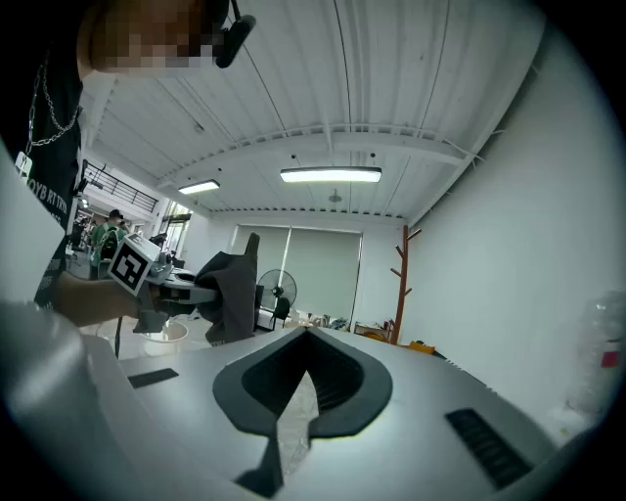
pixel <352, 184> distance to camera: 219.8 centimetres
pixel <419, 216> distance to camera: 228.1 centimetres
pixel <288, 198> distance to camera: 292.3 centimetres
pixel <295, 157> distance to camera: 178.7 centimetres
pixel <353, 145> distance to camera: 129.4 centimetres
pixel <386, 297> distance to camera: 267.3 centimetres
